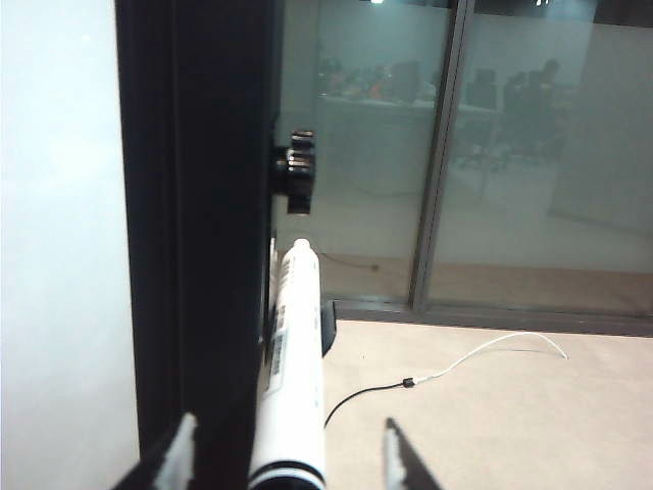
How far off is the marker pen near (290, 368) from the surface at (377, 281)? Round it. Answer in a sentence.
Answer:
The Euclidean distance from the surface at (377, 281) to the marker pen near (290, 368) measures 1.8 m.
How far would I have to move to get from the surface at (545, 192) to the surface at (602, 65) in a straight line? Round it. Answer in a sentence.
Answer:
The straight-line distance between the surface at (545, 192) and the surface at (602, 65) is 0.5 m.
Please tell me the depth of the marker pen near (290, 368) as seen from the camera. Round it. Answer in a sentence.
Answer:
The z-distance from the camera to the marker pen near (290, 368) is 0.1 m.
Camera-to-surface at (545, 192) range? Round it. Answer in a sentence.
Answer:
The surface at (545, 192) is at a depth of 1.8 m.
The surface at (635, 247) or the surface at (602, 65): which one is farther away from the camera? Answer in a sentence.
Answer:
Of the two, the surface at (635, 247) and the surface at (602, 65), the farther is the surface at (635, 247).
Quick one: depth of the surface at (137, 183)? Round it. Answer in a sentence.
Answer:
Along the camera's viewing axis, the surface at (137, 183) is 0.1 m out.
